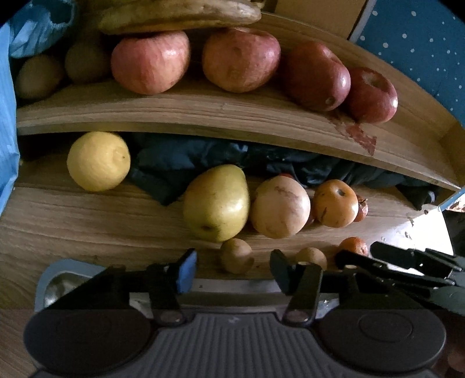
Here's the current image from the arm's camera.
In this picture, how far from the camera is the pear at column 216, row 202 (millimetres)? Roughly 144 millimetres from the viewpoint.
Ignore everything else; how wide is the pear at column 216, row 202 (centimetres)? My estimate is 4.9 centimetres.
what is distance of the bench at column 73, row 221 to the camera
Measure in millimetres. That's 160 millimetres.
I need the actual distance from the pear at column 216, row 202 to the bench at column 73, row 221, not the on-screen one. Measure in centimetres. About 14.2 centimetres.
